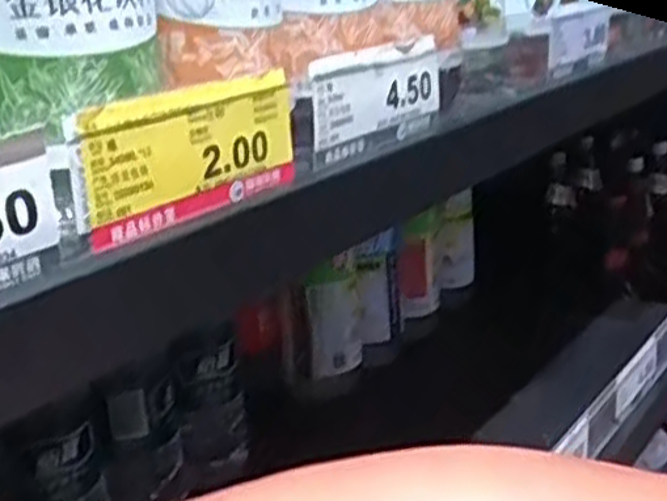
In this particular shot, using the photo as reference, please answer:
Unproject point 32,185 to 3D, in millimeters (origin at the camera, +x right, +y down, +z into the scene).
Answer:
(-77, -17, 238)

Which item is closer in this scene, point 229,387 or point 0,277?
point 0,277

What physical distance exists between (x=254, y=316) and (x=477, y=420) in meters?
0.390

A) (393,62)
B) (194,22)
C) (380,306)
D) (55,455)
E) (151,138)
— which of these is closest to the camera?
(151,138)

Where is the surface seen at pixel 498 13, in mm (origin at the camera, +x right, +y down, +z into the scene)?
(85, -121, 474)

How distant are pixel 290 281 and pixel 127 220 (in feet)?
1.546

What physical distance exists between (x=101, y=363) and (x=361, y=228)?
10.68 inches

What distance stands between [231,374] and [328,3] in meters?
0.342

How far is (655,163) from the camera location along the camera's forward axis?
48.04 inches

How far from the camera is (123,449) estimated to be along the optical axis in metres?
0.567

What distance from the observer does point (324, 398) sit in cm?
80.0

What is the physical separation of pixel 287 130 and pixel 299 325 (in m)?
0.447

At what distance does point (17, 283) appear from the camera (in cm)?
23.9

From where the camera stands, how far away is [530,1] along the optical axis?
1.660 ft

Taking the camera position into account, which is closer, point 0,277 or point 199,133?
point 0,277

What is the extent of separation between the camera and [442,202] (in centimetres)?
84.0

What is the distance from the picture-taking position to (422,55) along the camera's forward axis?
0.391 metres

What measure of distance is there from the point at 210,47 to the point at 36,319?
27.2 centimetres

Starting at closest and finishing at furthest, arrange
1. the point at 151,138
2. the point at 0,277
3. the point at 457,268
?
the point at 0,277 → the point at 151,138 → the point at 457,268

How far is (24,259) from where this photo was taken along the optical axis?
0.787ft

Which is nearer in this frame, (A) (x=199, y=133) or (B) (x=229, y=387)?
(A) (x=199, y=133)

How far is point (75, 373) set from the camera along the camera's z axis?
539mm

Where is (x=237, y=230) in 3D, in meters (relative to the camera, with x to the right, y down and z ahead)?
(-0.071, -0.015, 0.690)
